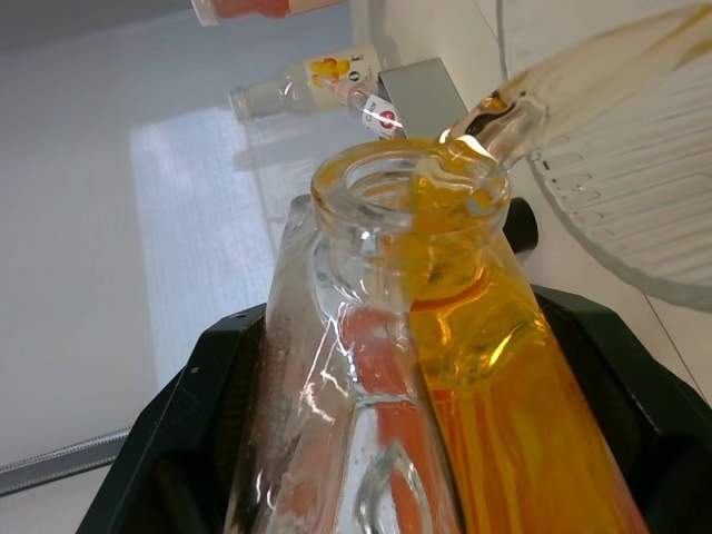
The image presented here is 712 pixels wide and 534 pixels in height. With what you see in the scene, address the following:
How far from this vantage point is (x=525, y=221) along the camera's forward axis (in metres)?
0.268

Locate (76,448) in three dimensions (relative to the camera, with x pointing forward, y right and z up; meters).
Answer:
(0.560, -0.362, -0.237)

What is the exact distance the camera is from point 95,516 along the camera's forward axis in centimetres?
5.4

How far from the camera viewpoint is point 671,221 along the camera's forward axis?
0.160 meters

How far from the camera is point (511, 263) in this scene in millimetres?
82

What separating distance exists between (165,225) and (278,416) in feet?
2.227

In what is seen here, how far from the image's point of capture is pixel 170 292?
629mm

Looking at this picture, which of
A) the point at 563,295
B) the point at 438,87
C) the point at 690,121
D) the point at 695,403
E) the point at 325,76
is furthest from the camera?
the point at 325,76

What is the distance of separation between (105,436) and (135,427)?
621 mm

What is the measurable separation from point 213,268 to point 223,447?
0.607m

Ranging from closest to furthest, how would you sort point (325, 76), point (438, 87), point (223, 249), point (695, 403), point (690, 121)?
1. point (695, 403)
2. point (690, 121)
3. point (438, 87)
4. point (325, 76)
5. point (223, 249)

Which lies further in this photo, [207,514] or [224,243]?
[224,243]

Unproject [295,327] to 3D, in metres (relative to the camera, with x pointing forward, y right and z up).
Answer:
(0.076, -0.011, -0.011)

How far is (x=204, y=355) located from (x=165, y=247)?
654mm

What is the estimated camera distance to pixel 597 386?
6.6 centimetres

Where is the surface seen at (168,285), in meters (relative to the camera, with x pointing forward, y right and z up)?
(0.632, -0.271, -0.028)

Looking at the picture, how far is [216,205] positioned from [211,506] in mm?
666

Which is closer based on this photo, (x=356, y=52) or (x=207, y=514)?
(x=207, y=514)

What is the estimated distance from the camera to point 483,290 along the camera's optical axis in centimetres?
7.7

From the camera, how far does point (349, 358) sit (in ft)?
0.228

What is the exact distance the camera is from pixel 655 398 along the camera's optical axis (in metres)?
0.060

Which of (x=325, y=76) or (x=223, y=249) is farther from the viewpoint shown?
(x=223, y=249)

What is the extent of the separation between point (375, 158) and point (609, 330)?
5.6cm
